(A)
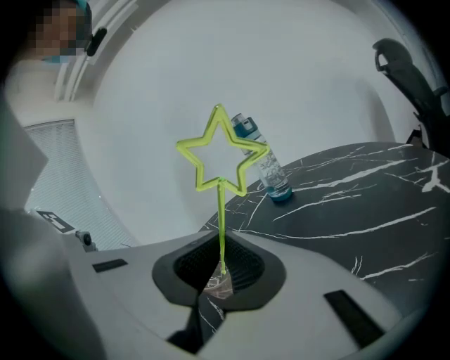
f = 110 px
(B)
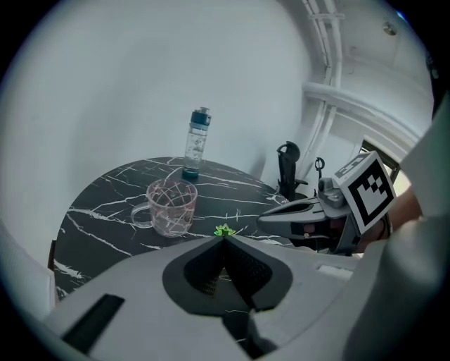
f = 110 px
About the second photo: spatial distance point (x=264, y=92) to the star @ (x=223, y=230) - 122.0 cm
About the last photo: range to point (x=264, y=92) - 82.8 cm
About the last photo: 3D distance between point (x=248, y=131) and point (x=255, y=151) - 30.1 cm
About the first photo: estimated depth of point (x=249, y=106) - 50.5 cm
